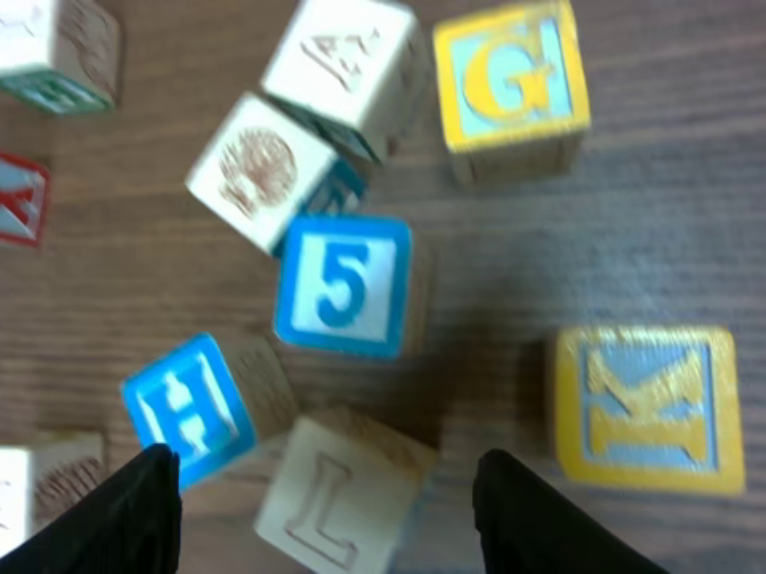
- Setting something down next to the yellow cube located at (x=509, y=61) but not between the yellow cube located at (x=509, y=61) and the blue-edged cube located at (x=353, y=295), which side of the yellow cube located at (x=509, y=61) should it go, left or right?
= right
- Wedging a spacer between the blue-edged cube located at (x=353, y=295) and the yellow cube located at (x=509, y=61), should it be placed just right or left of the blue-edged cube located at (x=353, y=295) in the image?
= right
